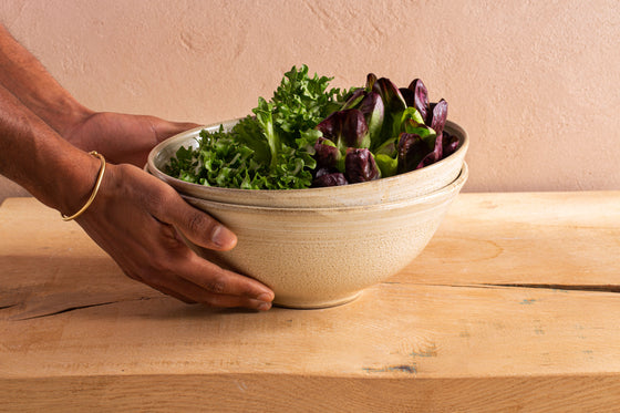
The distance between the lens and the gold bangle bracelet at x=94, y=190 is 85.9 cm.
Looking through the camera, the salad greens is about 84.9 cm away.
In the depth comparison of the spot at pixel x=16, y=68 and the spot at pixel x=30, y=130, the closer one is the spot at pixel x=30, y=130.
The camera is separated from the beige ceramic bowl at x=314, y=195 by 80.3 cm.
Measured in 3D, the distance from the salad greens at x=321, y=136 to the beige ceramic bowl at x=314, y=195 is 7.0 cm.
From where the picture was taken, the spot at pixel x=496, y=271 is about 101.3 cm away.
